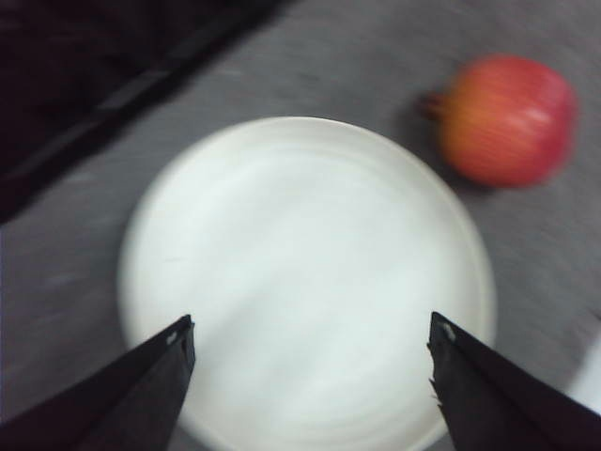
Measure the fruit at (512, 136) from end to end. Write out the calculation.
True size ≈ 8.1 cm
Edges: (487, 57), (527, 184)
Apparent size = √((527 - 487)² + (184 - 57)²) = 133 px
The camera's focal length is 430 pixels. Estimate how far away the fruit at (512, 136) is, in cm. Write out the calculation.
Distance from the camera = focal length × true size / apparent size = 430 × 8.1 / 133 = 26.2 cm
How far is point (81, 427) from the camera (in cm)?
7.2
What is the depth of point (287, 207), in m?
0.281
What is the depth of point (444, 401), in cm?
11.3
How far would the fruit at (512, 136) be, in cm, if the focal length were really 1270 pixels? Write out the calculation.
Distance from the camera = focal length × true size / apparent size = 1270 × 8.1 / 133 = 77.3 cm
